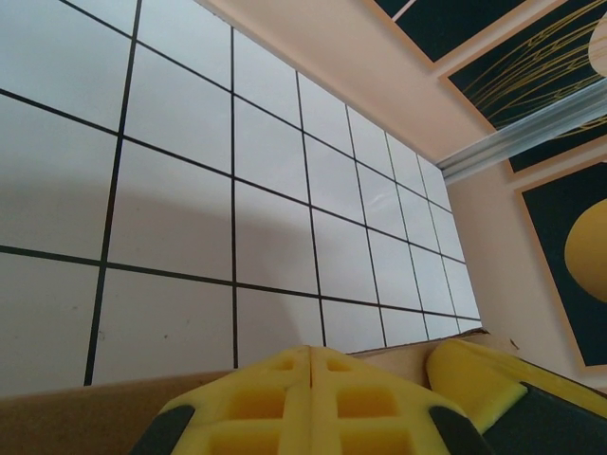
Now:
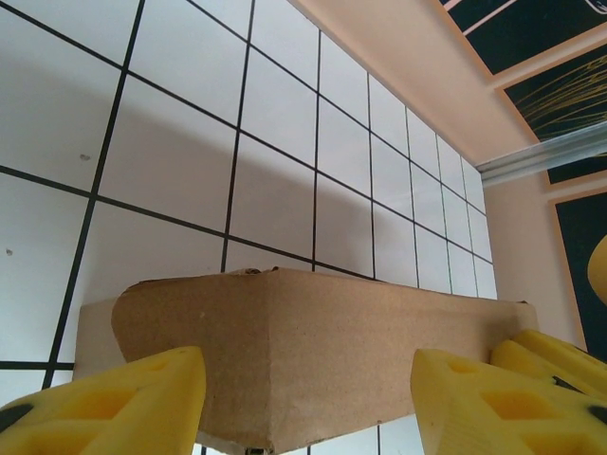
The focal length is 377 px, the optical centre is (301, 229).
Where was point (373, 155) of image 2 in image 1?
[308, 158]
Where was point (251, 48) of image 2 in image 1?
[139, 46]
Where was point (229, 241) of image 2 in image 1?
[111, 270]
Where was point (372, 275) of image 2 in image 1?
[317, 292]
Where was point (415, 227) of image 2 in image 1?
[369, 232]
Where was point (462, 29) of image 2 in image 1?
[390, 15]
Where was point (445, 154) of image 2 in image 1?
[398, 152]
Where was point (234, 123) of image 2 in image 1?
[114, 129]
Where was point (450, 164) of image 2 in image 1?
[404, 163]
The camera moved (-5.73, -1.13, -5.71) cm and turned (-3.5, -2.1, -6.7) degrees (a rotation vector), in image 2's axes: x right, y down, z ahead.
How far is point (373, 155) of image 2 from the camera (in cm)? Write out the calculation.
Match in image 1: (308, 158)
Lens distortion: small
Corrected for the turn = (308, 158) rotated by (3.5, 2.1, 6.7) degrees = (332, 136)
Parallax in x = 332 - 373 = -41 px
Pixels from centre = 332 - 301 = 31 px
Depth = (focal length * move right - pixels from centre * move ahead) / parallax = (377 * (-5.73) - 31 * (-5.71)) / (-41) = (-2160.21 - (-177.01)) / (-41) = -1983.2 / (-41) = 48.4 cm
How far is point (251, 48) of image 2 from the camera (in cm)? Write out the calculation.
Match in image 1: (139, 46)
Lens distortion: small
Corrected for the turn = (139, 46) rotated by (3.5, 2.1, 6.7) degrees = (174, 2)
Parallax in x = 174 - 251 = -77 px
Pixels from centre = 174 - 301 = -127 px
Depth = (focal length * move right - pixels from centre * move ahead) / parallax = (377 * (-5.73) - (-127) * (-5.71)) / (-77) = (-2160.21 - 725.17) / (-77) = -2885.38 / (-77) = 37.5 cm
